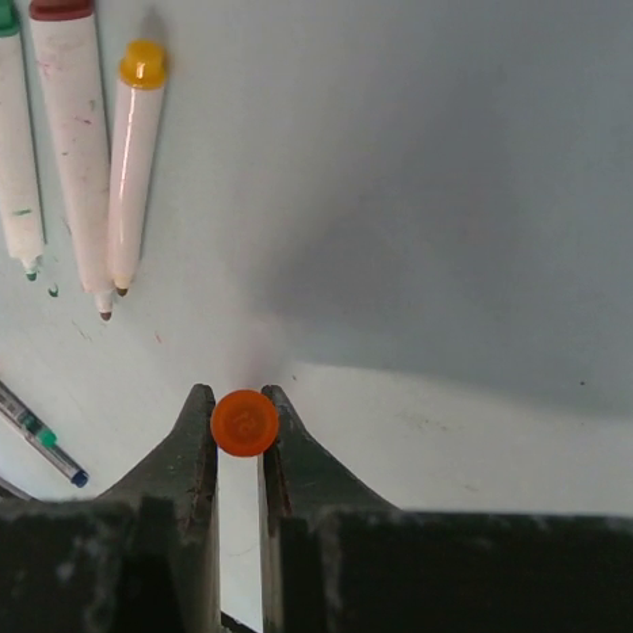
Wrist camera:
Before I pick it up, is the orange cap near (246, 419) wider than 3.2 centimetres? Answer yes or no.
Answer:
no
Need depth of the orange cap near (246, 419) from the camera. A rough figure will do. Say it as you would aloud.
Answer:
eleven centimetres
